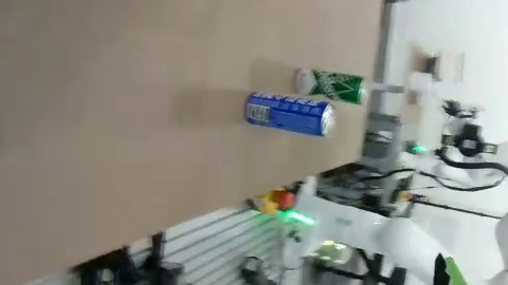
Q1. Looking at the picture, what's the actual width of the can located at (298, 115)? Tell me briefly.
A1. To grasp the can located at (298, 115), the gripper must open about 0.052 metres.

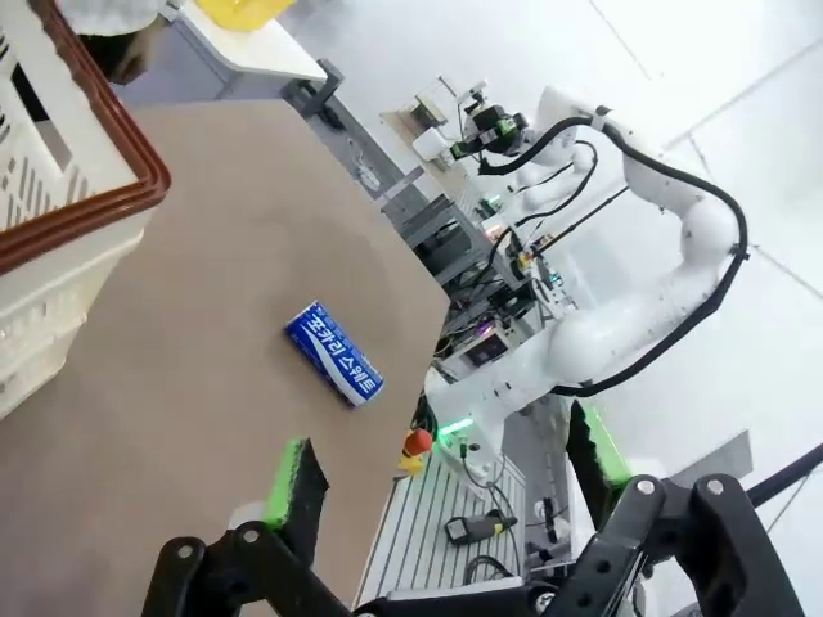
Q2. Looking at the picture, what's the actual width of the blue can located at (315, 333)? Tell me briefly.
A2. To grasp the blue can located at (315, 333), the gripper must open about 0.052 metres.

